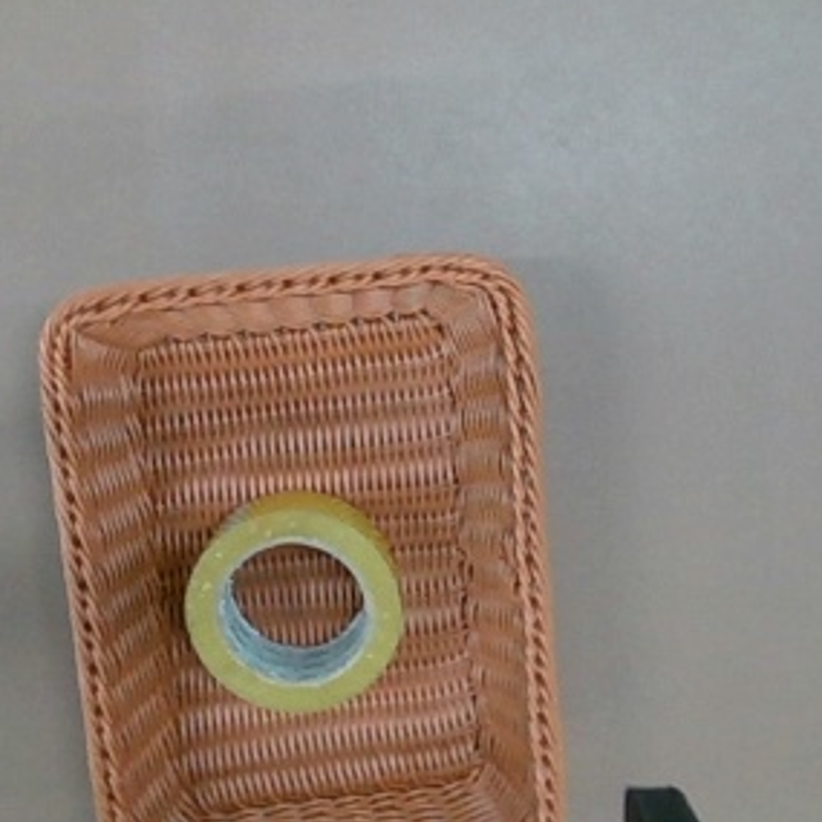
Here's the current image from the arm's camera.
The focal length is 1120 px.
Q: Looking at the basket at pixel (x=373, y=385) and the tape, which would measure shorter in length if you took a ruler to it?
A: tape
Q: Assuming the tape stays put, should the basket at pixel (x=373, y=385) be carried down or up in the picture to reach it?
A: down
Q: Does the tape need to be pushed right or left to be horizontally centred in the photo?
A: right
